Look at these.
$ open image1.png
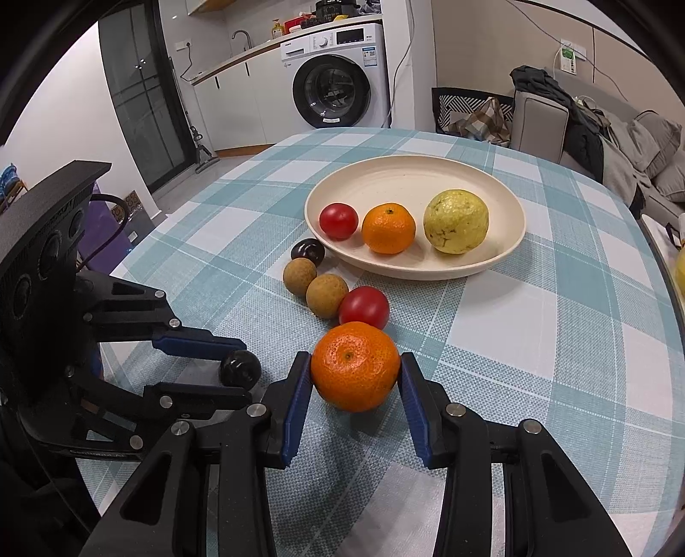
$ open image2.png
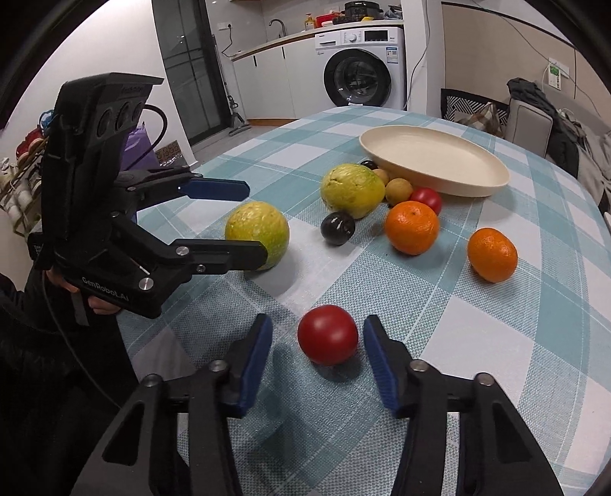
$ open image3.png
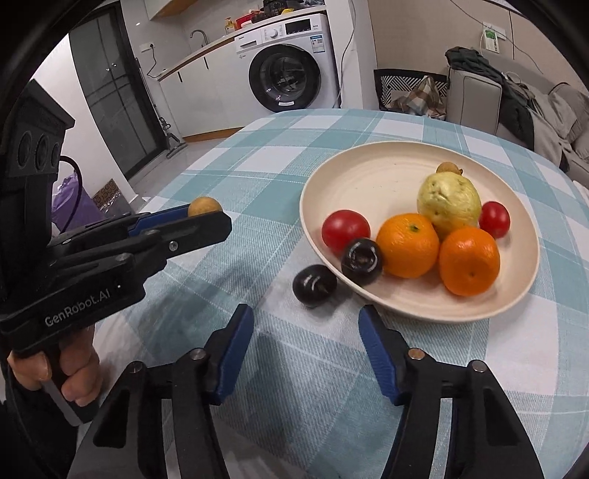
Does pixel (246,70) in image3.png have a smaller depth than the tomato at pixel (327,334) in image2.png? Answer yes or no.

no

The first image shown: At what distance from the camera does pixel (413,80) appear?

131.9 centimeters

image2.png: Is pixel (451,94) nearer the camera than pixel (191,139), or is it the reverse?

pixel (451,94)

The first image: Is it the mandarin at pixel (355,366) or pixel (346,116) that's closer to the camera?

the mandarin at pixel (355,366)

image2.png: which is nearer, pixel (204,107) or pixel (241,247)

pixel (241,247)

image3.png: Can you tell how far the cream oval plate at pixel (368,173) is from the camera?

21.4 centimeters

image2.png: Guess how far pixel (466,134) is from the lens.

37.5 centimeters

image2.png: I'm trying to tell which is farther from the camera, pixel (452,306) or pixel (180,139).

pixel (180,139)

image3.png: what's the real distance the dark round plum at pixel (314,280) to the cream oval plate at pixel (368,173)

14.2 centimeters

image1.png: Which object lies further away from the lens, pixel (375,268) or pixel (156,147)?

pixel (156,147)

